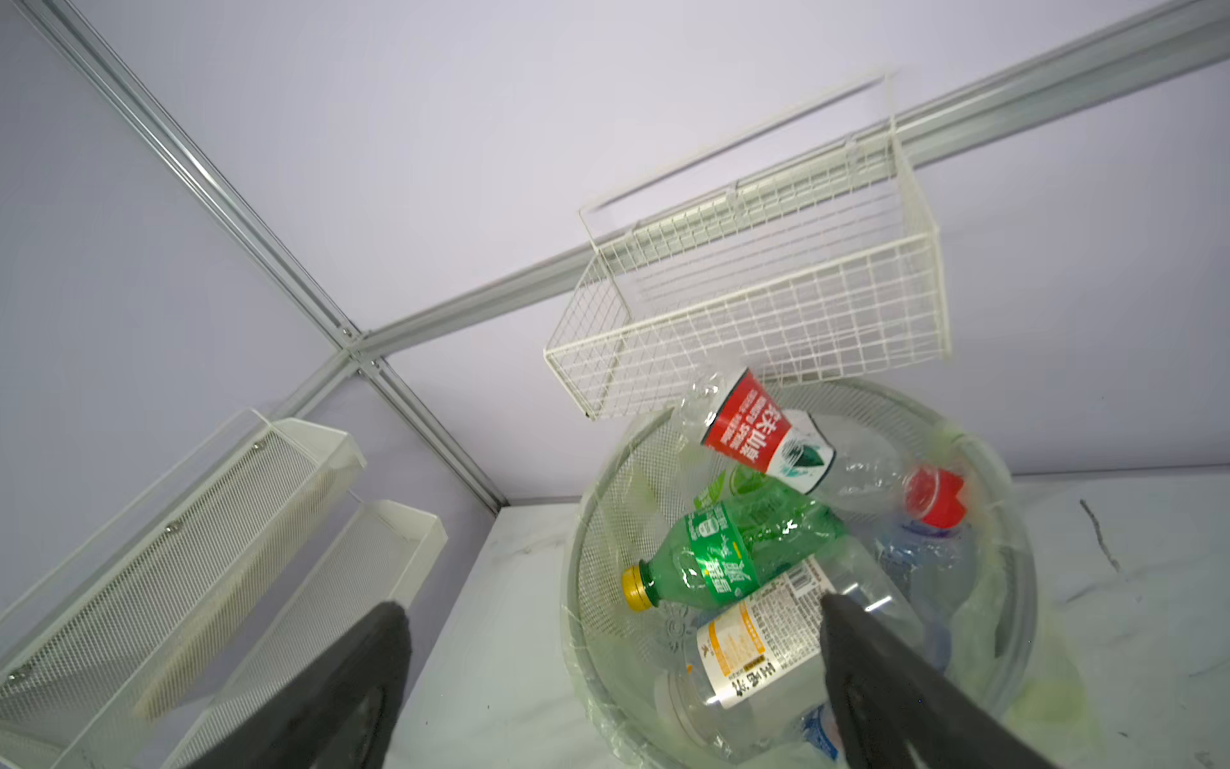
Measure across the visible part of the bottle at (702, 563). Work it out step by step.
Physical span ~ 14.8 cm
Opposite edges: (631, 607), (810, 499)
Span in the image = sqrt((810 - 631)**2 + (607 - 499)**2) = 209 px
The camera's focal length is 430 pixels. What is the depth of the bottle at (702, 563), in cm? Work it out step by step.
Depth = focal length * physical span / span in the image = 430 * 14.8 / 209 = 30.4 cm
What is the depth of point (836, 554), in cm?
24.8
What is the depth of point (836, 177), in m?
0.345
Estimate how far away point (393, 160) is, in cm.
47.7
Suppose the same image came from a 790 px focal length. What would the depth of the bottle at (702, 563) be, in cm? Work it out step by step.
Depth = focal length * physical span / span in the image = 790 * 14.8 / 209 = 55.9 cm
